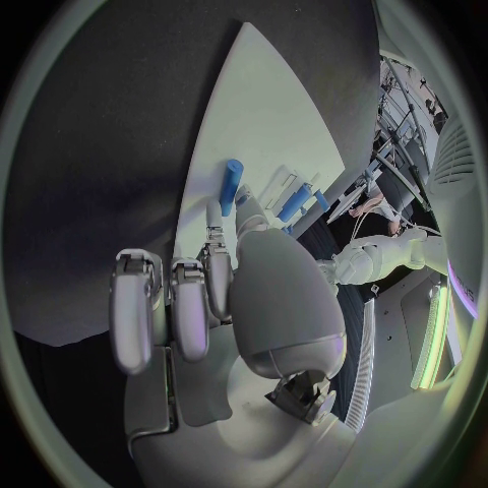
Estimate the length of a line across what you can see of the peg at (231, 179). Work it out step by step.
Real size ≈ 4.9 cm
Edges: (224, 216), (236, 159)
Size in the image = √((236 − 224)² + (216 − 159)²) = 58 px
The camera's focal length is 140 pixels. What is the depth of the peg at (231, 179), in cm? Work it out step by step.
Depth = focal length × real size / size in the image = 140 × 4.9 / 58 = 11.8 cm
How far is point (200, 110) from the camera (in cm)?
6.9
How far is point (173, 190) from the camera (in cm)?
10.3
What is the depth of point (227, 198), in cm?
12.2
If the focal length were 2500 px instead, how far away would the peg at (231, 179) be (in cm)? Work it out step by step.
Depth = focal length × real size / size in the image = 2500 × 4.9 / 58 = 211.2 cm
